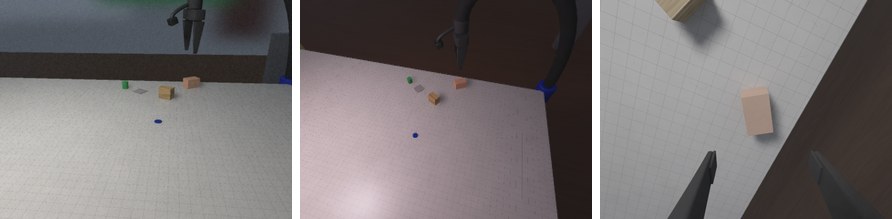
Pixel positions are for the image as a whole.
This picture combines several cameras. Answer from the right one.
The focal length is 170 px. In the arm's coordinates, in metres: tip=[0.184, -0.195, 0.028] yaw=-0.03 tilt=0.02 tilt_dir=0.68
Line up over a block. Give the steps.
Block: at (757, 111)
Where the gripper would land: (754, 105)
Gap right in the image ≈ 0.004 m
Gap up in the image ≈ -0.008 m
Image right, in the arm's axes = (cos(yaw), sin(yaw)) = (cos(-0.03), sin(-0.03)) = (1.000, -0.030)
Image up, in the arm's axes = (-sin(yaw), cos(yaw)) = (0.030, 1.000)
Move = gap right × image right + gap up × image up = 0.004 × (1.000, -0.030) + (-0.008) × (0.030, 1.000) = (0.004, -0.008) m
New position = tip + move = (0.184, -0.195) + (0.004, -0.008) = (0.188, -0.203) m
Length of the move = √(0.004² + (-0.008)²) = 0.009 m
Lined up before moving (within 0.02 m)? 0.009 < 0.02, so yes
